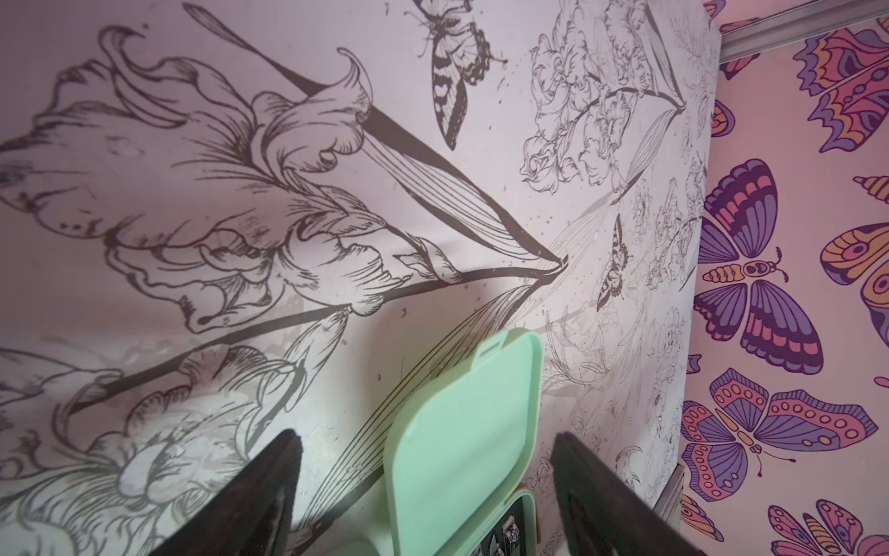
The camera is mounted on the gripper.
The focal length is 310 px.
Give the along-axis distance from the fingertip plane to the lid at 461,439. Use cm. Approx. 5.0 centimeters.
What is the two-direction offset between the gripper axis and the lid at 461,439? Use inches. 0.7 inches to the right, then 2.5 inches down.
